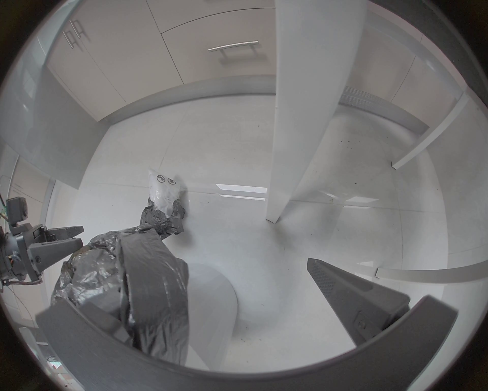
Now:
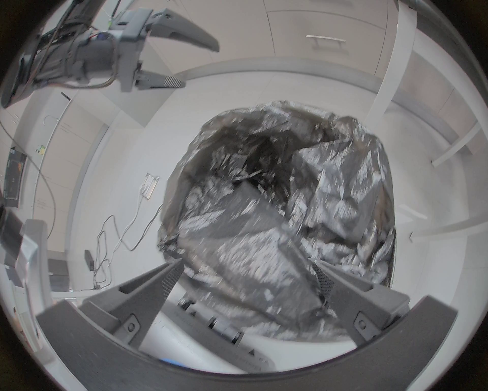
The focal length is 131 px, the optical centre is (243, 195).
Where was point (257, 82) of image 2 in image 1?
[171, 119]
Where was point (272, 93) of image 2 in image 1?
[185, 132]
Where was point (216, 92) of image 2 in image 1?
[133, 141]
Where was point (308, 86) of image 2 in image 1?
[226, 113]
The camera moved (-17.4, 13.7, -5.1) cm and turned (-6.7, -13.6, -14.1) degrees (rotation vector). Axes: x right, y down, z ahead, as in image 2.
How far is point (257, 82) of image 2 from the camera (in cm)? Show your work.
In image 1: (171, 119)
Lens distortion: too large to triangulate
Depth by eye ~ 55.1 cm
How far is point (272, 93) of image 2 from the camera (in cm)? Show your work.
In image 1: (185, 132)
Lens distortion: too large to triangulate
Depth by eye ~ 49.6 cm
